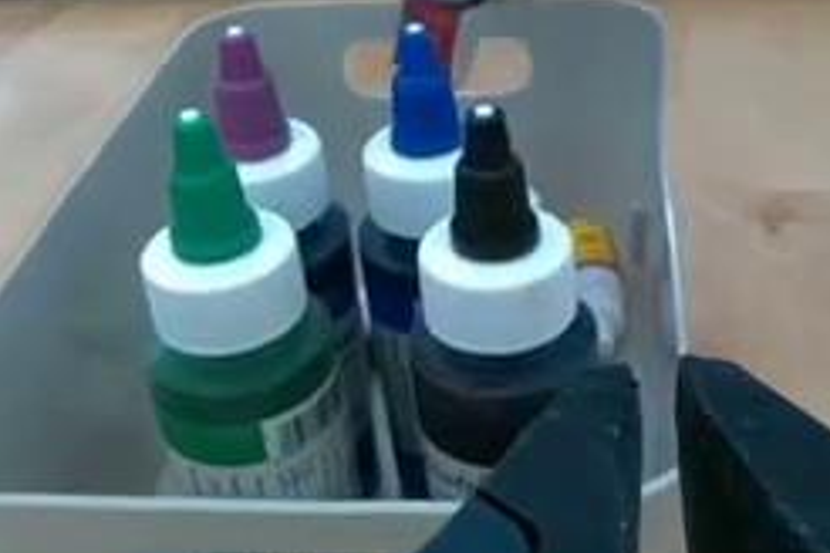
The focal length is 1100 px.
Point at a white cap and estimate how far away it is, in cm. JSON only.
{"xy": [231, 305], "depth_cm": 18.6}
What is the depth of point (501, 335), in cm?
17.7
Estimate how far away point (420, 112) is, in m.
0.207
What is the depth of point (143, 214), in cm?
26.7
